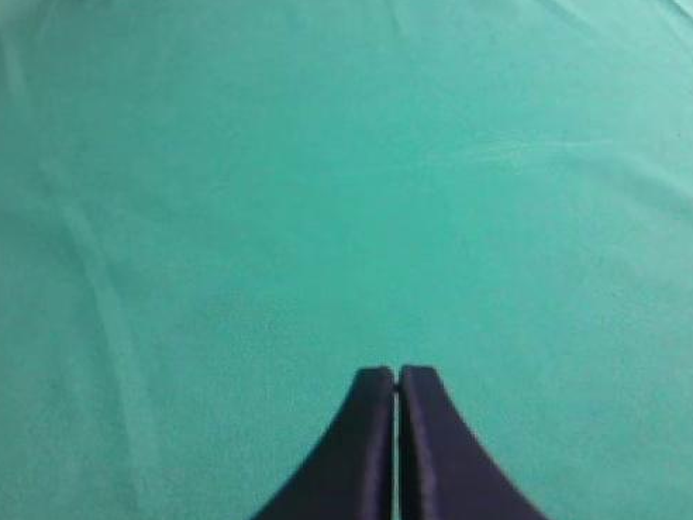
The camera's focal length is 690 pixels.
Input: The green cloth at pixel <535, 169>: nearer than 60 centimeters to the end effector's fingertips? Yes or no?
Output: Yes
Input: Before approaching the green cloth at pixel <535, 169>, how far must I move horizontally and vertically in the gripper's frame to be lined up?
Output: Right: 7.6 centimeters and down: 2.5 centimeters
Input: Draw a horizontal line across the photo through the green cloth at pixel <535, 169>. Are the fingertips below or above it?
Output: Below
